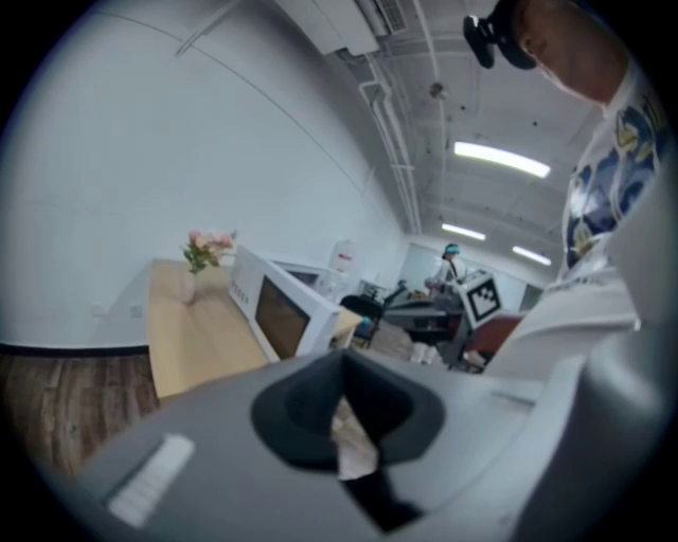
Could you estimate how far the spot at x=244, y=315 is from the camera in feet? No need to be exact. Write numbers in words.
Two feet

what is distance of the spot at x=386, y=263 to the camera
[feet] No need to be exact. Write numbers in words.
Fifteen feet

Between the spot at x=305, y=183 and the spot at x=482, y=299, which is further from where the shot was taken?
The spot at x=305, y=183

